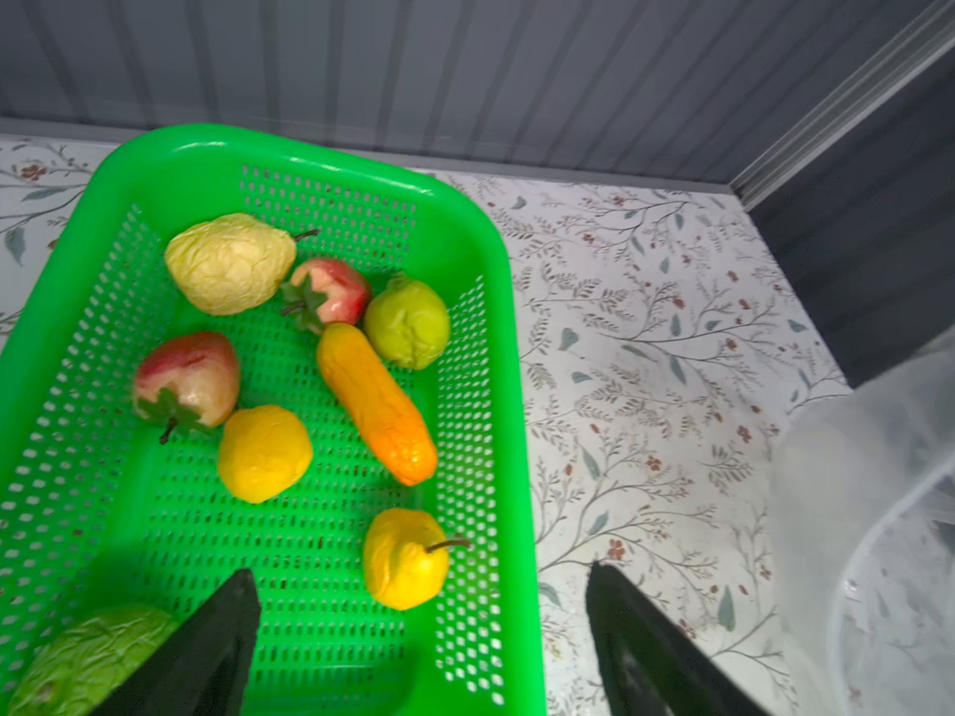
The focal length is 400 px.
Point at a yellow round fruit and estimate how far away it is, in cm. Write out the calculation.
Location: (265, 447)
Edge pixels: (236, 412), (286, 488)
Apparent size = √((286 - 236)² + (488 - 412)²) = 91 px
Actual size ≈ 5.3 cm
Distance = focal length × actual size / apparent size = 400 × 5.3 / 91 = 23.3 cm
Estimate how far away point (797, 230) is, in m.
0.60
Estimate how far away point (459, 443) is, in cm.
28.3
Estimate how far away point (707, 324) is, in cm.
47.3
